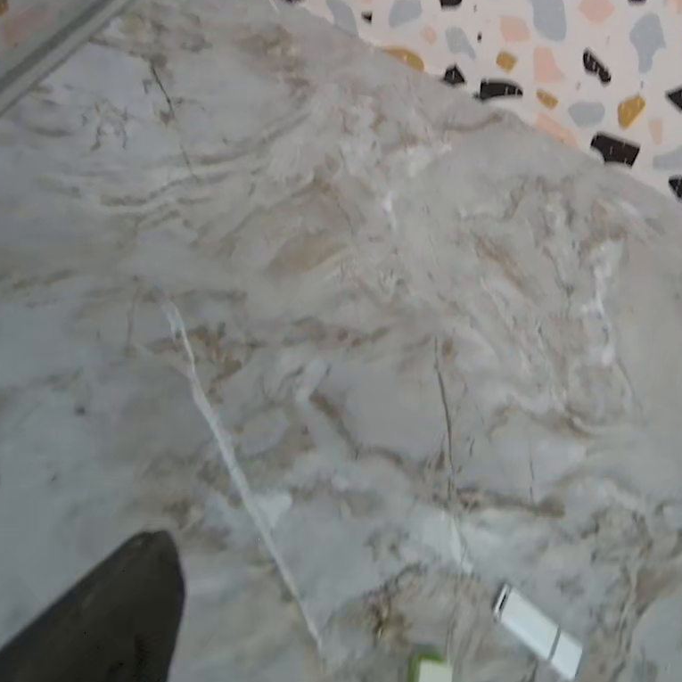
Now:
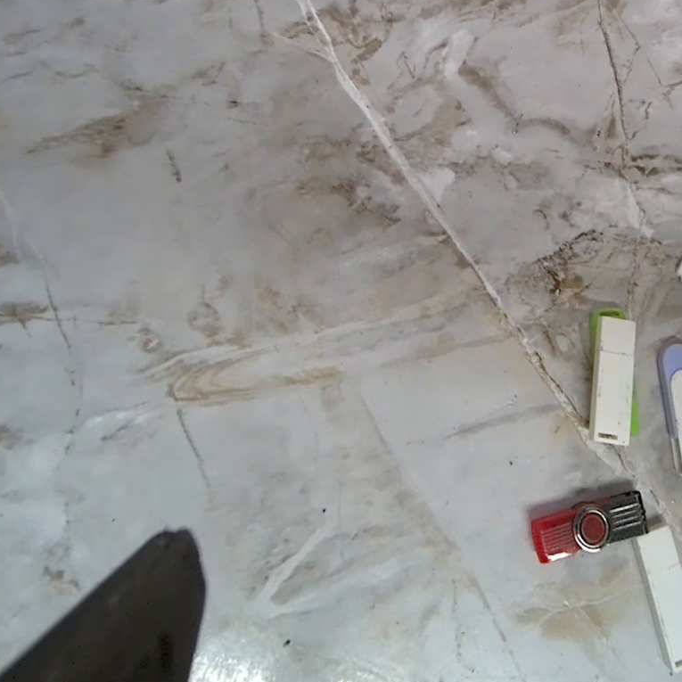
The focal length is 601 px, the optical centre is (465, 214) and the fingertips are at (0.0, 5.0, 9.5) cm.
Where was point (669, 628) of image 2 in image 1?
out of view
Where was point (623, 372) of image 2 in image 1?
out of view
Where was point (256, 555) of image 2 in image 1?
out of view
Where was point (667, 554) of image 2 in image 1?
out of view
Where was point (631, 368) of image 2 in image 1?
out of view
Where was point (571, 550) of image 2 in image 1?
out of view
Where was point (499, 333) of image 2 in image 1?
out of view
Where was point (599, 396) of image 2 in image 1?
out of view
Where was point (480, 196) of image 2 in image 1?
[314, 523]
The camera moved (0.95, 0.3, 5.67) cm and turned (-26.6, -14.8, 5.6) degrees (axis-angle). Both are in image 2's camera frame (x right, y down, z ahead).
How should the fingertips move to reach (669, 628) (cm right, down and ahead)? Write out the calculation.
Match in image 1: out of view, so can't triangulate
Estimated depth: about 27.2 cm
Right of the camera: about 9.3 cm
Down from the camera: about 17.5 cm
Offset = (right, down, depth) - fingertips = (9.3, 17.5, 27.2) - (0.0, 5.0, 9.5) = (9.3, 12.5, 17.7) cm
Between the fingers? no
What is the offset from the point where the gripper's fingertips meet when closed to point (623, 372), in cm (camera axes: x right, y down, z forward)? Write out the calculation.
Match in image 1: out of view, so can't triangulate
Estimated depth: about 28.8 cm
Right of the camera: about 7.6 cm
Down from the camera: about 7.0 cm
Offset = (right, down, depth) - fingertips = (7.6, 7.0, 28.8) - (0.0, 5.0, 9.5) = (7.6, 2.0, 19.3) cm
Between the fingers? no
